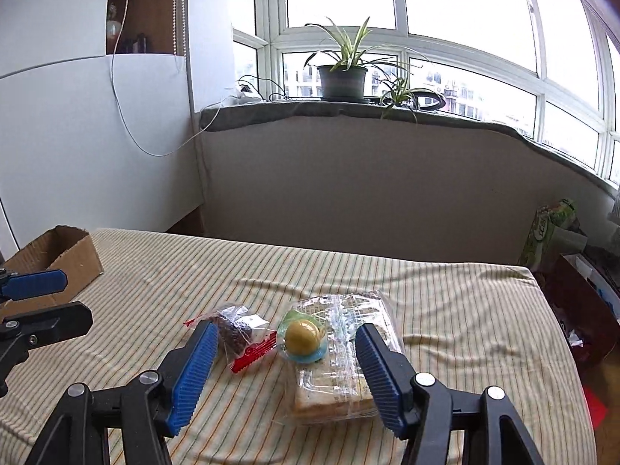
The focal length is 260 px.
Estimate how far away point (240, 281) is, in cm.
29.9
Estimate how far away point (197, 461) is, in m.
0.134
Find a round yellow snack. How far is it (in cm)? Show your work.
Pixel: (302, 335)
Opposite edges: (284, 337), (321, 337)
Size in pixels = 321 - 284 = 37 px
True size ≈ 2.6 cm
Distance = focal length * true size / size in pixels = 260 * 2.6 / 37 = 18.3 cm
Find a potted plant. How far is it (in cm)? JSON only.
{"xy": [343, 79], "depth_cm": 58.7}
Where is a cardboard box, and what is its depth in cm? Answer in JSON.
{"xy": [64, 242], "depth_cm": 34.9}
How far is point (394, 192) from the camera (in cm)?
63.7
